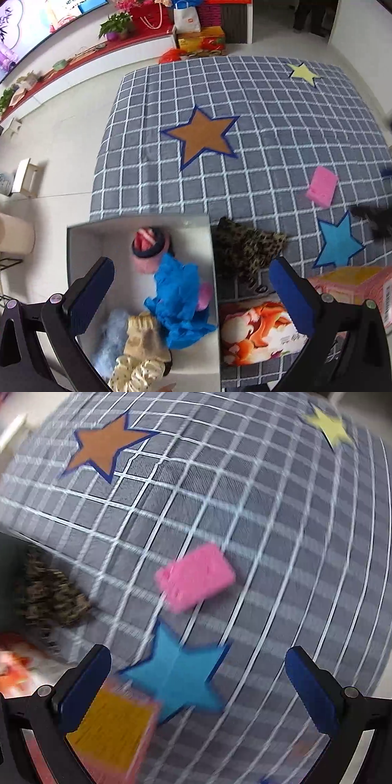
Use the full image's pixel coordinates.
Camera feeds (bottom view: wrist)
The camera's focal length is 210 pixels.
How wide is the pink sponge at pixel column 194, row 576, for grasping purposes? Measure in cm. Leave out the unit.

5

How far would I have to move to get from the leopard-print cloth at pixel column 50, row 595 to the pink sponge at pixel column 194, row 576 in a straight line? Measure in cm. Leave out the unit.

16

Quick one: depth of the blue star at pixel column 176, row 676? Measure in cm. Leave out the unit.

22

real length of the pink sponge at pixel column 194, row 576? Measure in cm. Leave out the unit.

7

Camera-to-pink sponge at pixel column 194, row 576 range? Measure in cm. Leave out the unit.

20

